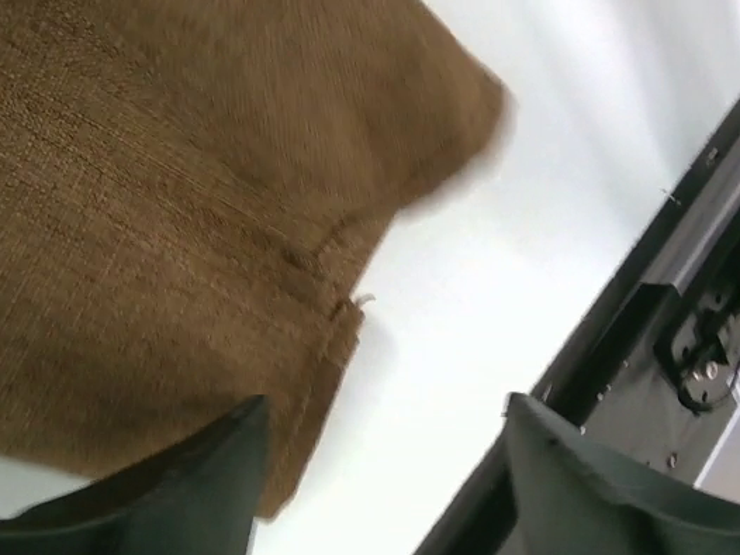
Splitting the image down the middle and listing items per half, on which half's list, left or right, does the napkin seen at x=151, y=211 not appear?
A: left
B: right
B
Would cropping away the right half of this picture keep the black rail seen at x=614, y=354 in view?
A: no
B: yes
A
Nudging the napkin seen at x=151, y=211 so it sits further from the image's vertical centre line means moving it which way, left or right?
A: left
B: right
A
